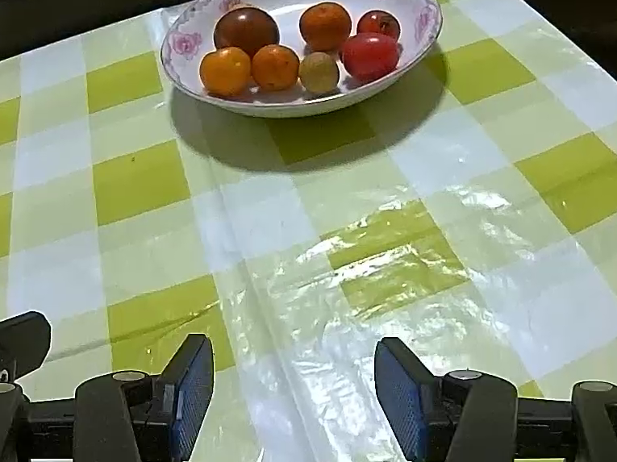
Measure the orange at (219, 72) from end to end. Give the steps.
Real size ≈ 3.1 cm
Endpoints: (199, 72), (251, 72)
Size in the image = 251 - 199 = 52 px
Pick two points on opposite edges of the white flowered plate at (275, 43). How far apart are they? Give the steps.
Real size ≈ 17.8 cm
Endpoints: (162, 63), (441, 15)
Size in the image = sqrt((441 - 162)^2 + (63 - 15)^2) = 283 px
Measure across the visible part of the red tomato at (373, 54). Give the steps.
Real size ≈ 3.4 cm
Endpoints: (343, 64), (398, 46)
Size in the image = sqrt((398 - 343)^2 + (64 - 46)^2) = 58 px
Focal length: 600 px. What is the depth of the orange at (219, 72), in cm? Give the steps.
Distance from the camera = focal length * real size / size in the image = 600 * 3.1 / 52 = 35.8 cm
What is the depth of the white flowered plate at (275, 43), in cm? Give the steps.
Distance from the camera = focal length * real size / size in the image = 600 * 17.8 / 283 = 37.7 cm
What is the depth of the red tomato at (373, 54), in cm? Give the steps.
Distance from the camera = focal length * real size / size in the image = 600 * 3.4 / 58 = 35.2 cm
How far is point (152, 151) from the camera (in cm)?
35.5
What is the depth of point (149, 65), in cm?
42.2
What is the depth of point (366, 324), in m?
0.251
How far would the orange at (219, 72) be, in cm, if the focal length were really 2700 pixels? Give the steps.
Distance from the camera = focal length * real size / size in the image = 2700 * 3.1 / 52 = 161.0 cm
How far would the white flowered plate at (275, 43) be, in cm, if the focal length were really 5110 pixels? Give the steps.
Distance from the camera = focal length * real size / size in the image = 5110 * 17.8 / 283 = 321.4 cm
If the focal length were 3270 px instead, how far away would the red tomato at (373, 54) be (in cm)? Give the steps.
Distance from the camera = focal length * real size / size in the image = 3270 * 3.4 / 58 = 191.7 cm
